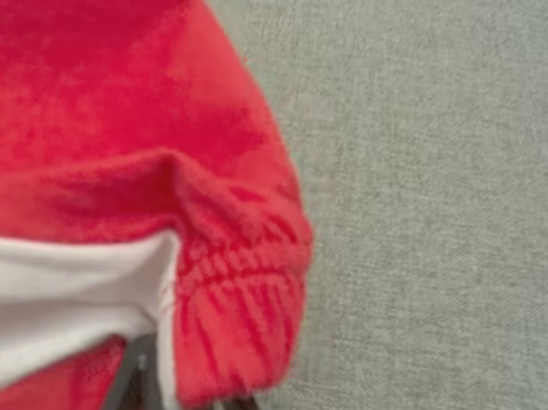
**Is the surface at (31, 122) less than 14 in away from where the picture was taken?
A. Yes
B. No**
A

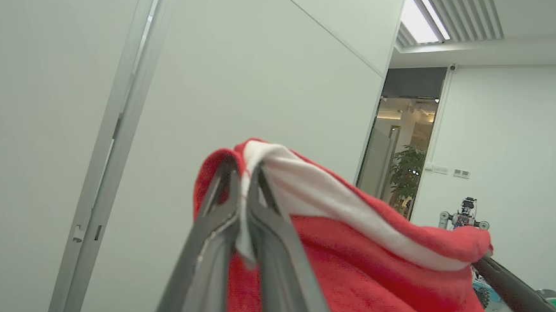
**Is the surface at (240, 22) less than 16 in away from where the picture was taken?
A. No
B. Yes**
A

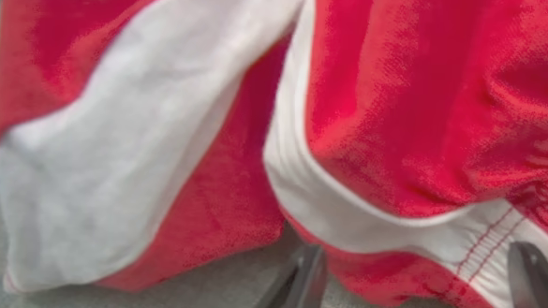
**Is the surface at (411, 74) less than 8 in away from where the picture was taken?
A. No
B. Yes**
B

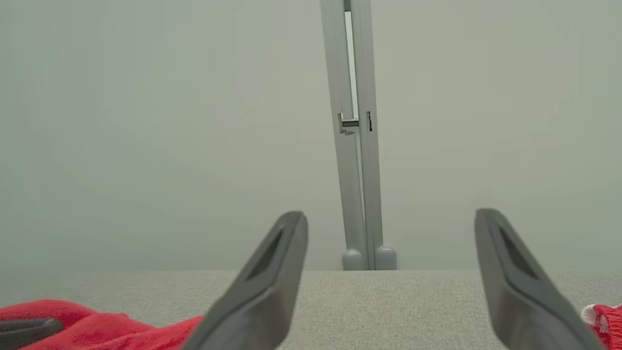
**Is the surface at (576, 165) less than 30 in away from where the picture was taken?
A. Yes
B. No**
A

